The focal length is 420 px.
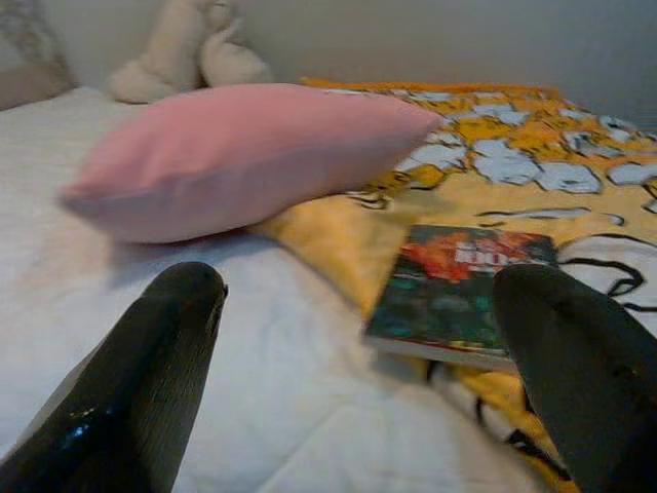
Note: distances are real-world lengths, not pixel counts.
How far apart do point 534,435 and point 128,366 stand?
0.248 metres

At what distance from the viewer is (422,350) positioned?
277 mm

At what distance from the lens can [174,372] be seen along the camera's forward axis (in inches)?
2.79

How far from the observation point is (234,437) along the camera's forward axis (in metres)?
0.280

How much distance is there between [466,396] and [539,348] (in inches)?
8.39

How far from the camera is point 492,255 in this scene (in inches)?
14.84

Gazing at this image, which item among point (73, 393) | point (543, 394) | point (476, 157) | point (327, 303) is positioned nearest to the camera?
point (73, 393)

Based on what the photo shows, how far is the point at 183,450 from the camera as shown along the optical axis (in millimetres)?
80

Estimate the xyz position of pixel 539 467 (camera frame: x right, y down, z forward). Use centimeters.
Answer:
(12.4, 12.9, 24.4)

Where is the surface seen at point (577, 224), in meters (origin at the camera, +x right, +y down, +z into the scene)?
(0.246, -0.020, 0.409)

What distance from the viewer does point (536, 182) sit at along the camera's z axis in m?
0.600

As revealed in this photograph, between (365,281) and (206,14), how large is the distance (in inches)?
42.27

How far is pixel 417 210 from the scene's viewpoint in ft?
1.652

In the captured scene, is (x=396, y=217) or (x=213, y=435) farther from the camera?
(x=396, y=217)

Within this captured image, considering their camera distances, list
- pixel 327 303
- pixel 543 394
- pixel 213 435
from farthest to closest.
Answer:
pixel 327 303 > pixel 213 435 > pixel 543 394

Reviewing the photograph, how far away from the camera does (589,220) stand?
0.405 meters

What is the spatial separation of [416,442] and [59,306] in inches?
12.83

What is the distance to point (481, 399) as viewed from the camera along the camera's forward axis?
0.876 feet

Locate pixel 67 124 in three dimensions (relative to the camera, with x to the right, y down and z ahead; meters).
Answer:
(-0.591, -0.274, 0.958)

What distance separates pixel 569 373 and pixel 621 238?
349 millimetres

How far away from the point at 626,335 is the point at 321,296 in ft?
1.061

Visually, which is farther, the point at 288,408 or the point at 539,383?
the point at 288,408

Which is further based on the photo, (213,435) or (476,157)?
(476,157)
